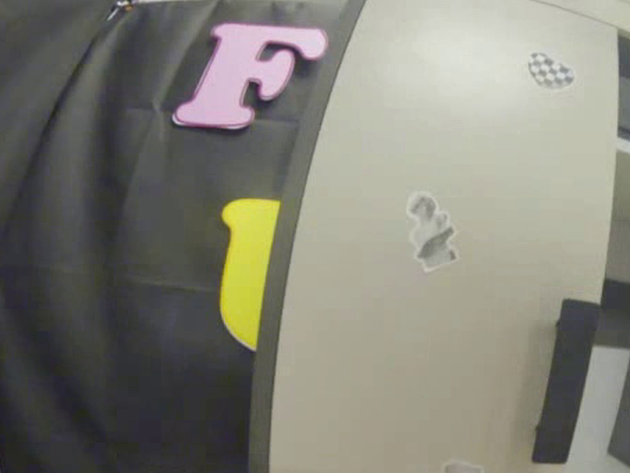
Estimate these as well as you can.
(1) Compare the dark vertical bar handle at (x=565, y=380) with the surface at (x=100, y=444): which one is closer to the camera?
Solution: dark vertical bar handle at (x=565, y=380)
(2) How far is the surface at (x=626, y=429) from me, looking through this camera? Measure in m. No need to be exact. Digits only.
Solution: 0.52
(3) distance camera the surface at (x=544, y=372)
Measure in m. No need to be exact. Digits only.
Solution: 0.31
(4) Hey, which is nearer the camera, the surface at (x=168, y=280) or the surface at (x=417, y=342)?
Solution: surface at (x=417, y=342)
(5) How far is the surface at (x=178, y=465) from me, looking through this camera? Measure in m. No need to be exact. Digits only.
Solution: 0.79
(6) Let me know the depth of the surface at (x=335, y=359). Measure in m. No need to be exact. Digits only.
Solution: 0.33
